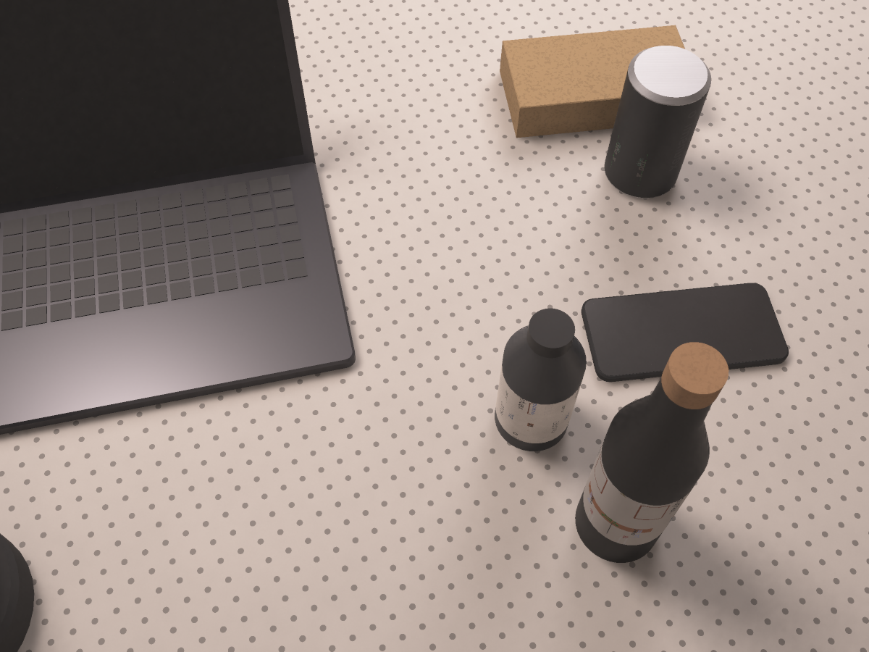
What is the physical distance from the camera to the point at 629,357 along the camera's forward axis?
28.35 inches

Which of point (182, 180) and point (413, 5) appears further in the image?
point (413, 5)

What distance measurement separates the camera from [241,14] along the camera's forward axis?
0.722m

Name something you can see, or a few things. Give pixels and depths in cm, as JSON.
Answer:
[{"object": "laptop", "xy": [157, 208], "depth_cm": 78.7}, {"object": "can", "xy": [656, 120], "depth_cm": 72.8}]

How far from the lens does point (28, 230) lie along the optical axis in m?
0.774

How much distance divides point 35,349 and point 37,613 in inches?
8.06

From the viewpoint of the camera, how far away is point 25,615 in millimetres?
608

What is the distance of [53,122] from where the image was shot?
0.744 metres

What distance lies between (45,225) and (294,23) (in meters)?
0.328

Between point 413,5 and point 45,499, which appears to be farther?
point 413,5

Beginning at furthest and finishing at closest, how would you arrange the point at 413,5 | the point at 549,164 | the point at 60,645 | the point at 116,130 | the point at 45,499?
the point at 413,5 → the point at 549,164 → the point at 116,130 → the point at 45,499 → the point at 60,645

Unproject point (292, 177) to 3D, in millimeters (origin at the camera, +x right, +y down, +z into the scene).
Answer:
(-125, -131, 808)

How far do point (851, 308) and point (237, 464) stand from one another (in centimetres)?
51.1

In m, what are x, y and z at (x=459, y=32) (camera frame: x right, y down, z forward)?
(0.025, -0.296, 0.923)

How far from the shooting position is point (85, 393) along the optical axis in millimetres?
696

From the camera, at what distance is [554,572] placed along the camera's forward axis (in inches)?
25.17

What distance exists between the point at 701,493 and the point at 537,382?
0.548 ft

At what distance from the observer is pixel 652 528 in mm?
582
